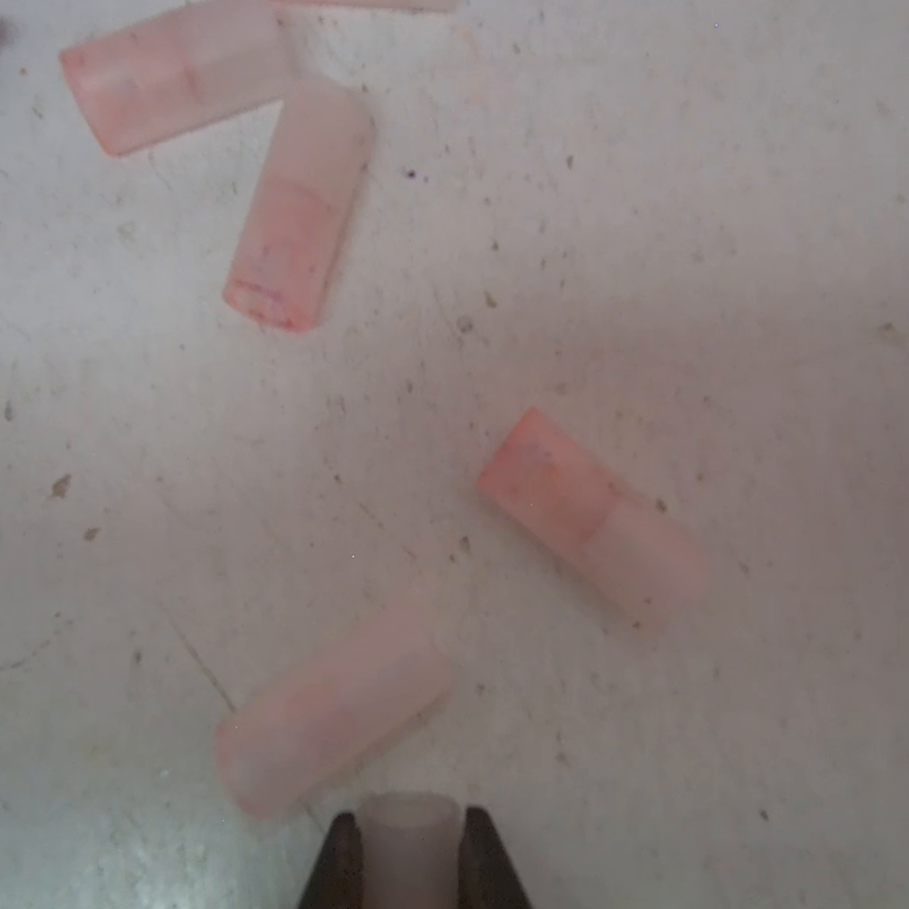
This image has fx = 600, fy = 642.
If the frosted pen cap located at (200, 63) were pushed a little toward the right edge of the frame, would it get farther from the centre?
no
With columns numbered from the left edge, is the column shift that would bring the frosted pen cap located at (200, 63) to the centre positive or negative?
positive
